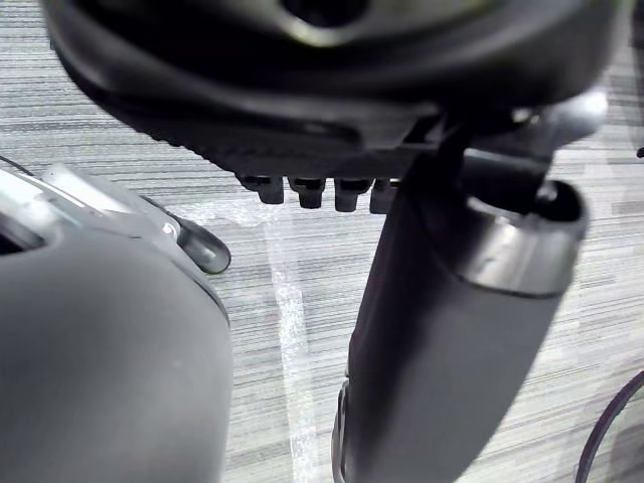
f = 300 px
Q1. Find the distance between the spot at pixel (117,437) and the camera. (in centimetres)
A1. 8.7 centimetres or so.

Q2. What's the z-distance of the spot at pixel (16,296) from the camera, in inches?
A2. 3.8 inches, roughly.

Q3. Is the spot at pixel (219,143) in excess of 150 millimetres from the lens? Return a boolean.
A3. false

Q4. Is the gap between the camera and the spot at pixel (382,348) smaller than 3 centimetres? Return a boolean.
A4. false

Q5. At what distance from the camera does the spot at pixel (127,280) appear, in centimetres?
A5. I'd say 13.1 centimetres.

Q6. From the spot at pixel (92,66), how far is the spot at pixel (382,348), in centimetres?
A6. 7.5 centimetres or so.

